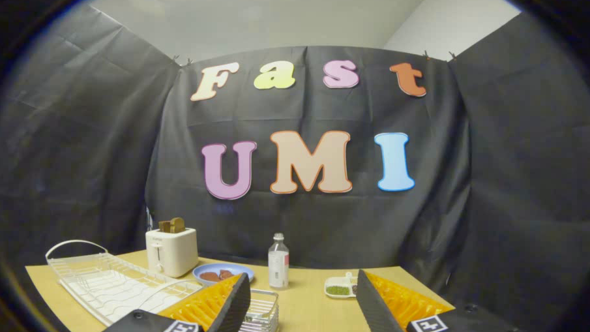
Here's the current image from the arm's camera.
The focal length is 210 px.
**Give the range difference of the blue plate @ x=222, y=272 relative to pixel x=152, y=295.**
23 centimeters.

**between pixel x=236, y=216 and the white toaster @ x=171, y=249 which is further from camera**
Pixel x=236, y=216.

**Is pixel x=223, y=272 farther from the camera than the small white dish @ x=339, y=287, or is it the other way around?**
Pixel x=223, y=272.

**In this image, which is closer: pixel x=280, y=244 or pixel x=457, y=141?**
Pixel x=280, y=244.

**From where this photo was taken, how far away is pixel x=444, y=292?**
65 centimeters.

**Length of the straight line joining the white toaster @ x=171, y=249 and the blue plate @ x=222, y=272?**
20 centimeters.

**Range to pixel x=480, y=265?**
54 centimeters.

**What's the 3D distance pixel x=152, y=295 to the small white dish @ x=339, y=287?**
54 centimeters.

